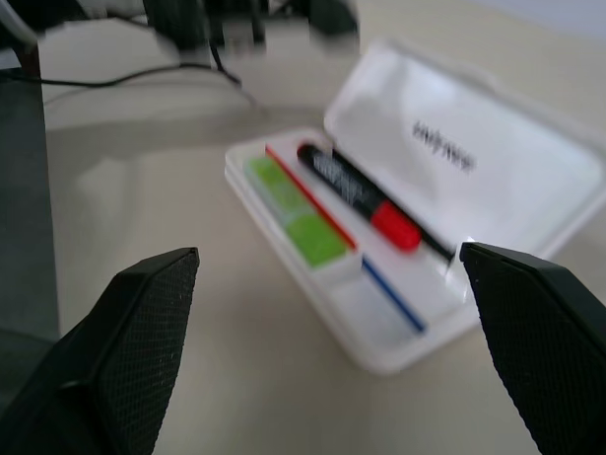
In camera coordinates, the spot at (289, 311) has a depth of 8.9 inches.
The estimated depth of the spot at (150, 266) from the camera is 3.1 inches.
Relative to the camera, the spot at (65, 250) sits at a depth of 10.3 inches.
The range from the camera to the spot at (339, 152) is 12.6 inches.
